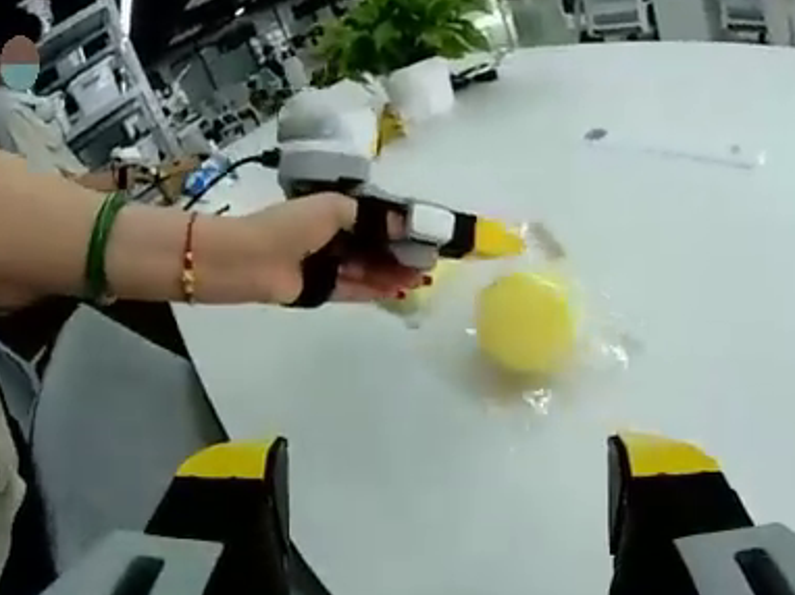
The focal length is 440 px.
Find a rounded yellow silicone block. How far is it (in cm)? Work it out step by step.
Location: (529, 317)
Endpoints: (528, 271), (528, 373)
Apparent size = 373 − 271 = 102 px
Physical size ≈ 7.1 cm
Depth = focal length × physical size ÷ apparent size = 440 × 7.1 ÷ 102 = 30.6 cm
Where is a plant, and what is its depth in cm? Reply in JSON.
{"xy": [404, 26], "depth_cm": 79.9}
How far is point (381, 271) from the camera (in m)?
0.317
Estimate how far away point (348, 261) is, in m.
0.303
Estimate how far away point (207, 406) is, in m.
0.426
